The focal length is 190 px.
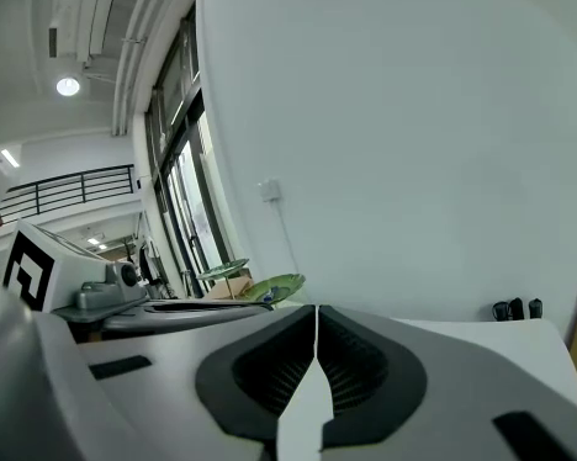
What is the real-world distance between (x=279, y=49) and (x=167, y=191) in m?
3.250

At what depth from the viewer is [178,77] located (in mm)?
2219

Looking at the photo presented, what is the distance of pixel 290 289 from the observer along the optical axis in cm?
52.6

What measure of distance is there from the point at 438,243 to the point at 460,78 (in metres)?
0.472

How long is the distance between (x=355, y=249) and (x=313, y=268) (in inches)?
8.98

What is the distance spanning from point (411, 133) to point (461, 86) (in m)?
0.195

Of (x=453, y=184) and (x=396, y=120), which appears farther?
(x=396, y=120)

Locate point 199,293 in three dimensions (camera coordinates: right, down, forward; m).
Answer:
(-1.654, 1.162, 3.276)

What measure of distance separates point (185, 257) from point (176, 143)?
1877 mm

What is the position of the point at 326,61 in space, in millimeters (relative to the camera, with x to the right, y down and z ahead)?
(110, -595, 497)

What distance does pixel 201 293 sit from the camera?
3215 mm

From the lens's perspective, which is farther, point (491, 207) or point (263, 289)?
point (263, 289)

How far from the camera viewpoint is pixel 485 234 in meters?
0.335

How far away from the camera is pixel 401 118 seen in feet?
1.346

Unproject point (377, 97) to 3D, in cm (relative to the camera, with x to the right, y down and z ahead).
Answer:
(25.4, -39.6, 43.3)

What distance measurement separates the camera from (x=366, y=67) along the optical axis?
0.420 m

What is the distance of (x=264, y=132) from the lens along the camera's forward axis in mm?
776

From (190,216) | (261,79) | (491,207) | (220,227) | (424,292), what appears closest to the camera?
(491,207)

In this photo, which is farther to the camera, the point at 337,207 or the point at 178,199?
the point at 178,199

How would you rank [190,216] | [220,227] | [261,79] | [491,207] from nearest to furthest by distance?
[491,207], [261,79], [220,227], [190,216]

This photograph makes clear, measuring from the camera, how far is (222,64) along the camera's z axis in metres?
0.867

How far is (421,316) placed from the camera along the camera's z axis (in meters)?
0.517

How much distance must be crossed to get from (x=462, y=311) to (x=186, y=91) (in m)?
3.007
